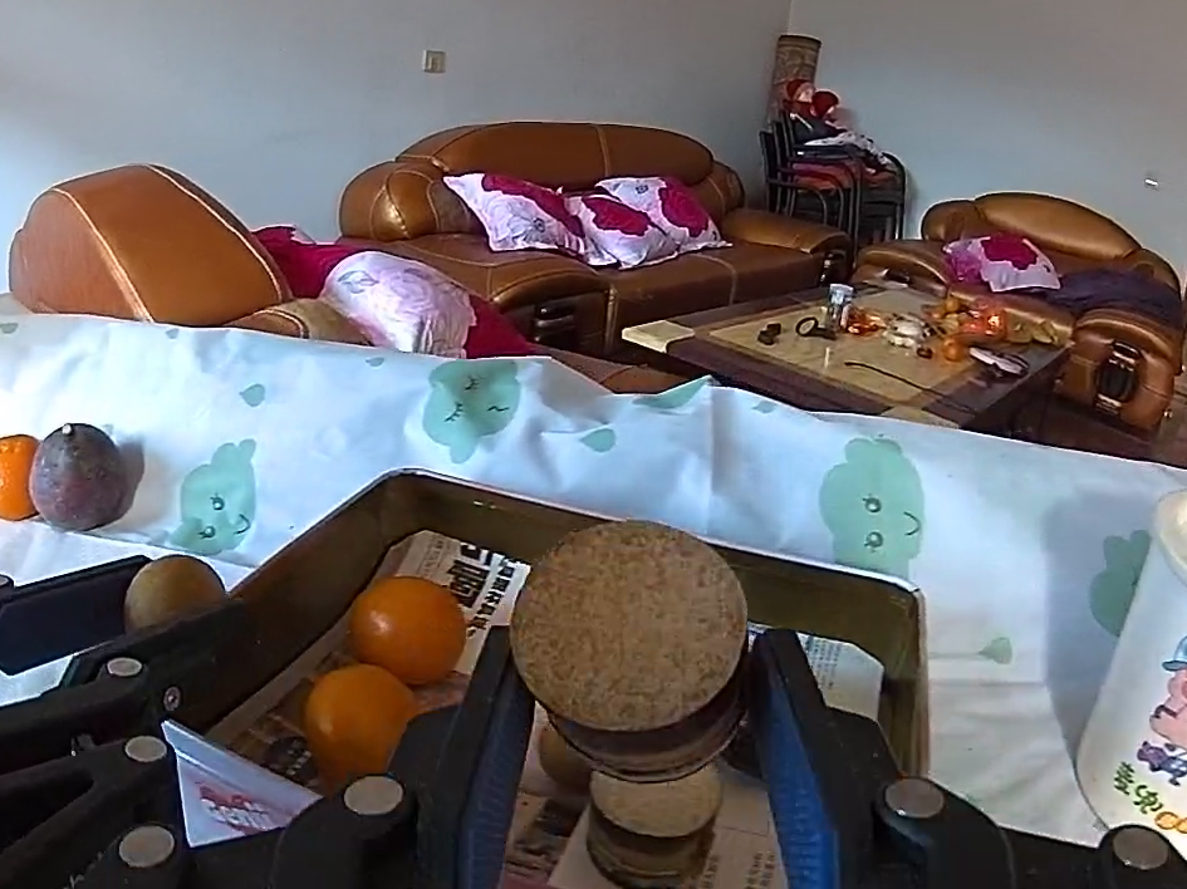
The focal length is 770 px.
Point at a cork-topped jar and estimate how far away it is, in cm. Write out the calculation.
Position in the image: (629, 619)
Edge pixels: (628, 522), (628, 779)
Span in pixels = 779 - 522 = 257 px
True span ≈ 3.9 cm
Distance = focal length * true span / span in pixels = 770 * 3.9 / 257 = 11.7 cm
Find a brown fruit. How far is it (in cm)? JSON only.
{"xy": [176, 585], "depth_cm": 15.3}
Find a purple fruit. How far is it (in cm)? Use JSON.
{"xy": [78, 484], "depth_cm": 28.4}
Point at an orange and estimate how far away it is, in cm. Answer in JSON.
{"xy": [358, 711], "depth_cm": 19.3}
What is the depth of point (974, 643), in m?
0.277
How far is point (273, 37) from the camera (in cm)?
211.9
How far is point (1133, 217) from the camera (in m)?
3.393
